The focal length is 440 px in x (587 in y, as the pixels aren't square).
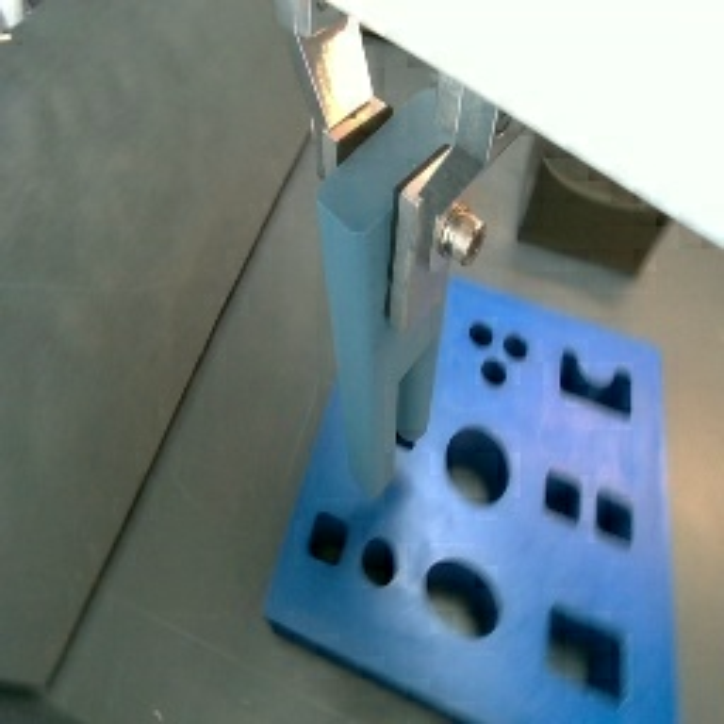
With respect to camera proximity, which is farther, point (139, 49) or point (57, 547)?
point (139, 49)

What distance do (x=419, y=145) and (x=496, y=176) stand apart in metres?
0.403

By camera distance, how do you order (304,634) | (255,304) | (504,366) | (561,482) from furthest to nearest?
(255,304)
(504,366)
(561,482)
(304,634)

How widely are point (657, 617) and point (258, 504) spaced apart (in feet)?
0.859

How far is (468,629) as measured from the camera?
0.294m

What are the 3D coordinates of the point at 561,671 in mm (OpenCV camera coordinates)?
(133, 147, 281)

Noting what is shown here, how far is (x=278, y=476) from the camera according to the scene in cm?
34.3

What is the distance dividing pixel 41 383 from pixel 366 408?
24.1cm

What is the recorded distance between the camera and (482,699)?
0.237 meters

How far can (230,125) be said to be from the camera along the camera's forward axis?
430 millimetres

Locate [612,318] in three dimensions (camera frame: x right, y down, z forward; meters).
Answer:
(0.242, -0.033, 0.410)

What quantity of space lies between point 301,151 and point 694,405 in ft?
1.409

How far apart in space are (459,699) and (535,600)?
0.206ft

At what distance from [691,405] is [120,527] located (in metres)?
0.463

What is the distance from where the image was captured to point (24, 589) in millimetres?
273

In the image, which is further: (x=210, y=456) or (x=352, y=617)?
(x=210, y=456)

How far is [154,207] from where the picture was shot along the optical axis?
363 mm

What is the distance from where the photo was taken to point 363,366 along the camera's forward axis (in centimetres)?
15.5

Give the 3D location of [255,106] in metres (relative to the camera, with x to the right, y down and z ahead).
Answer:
(-0.101, -0.202, 0.457)

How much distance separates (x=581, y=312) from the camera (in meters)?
0.413

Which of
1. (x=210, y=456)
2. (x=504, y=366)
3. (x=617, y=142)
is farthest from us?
(x=210, y=456)

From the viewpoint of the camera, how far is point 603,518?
0.978 feet

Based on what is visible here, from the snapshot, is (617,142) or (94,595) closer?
(617,142)
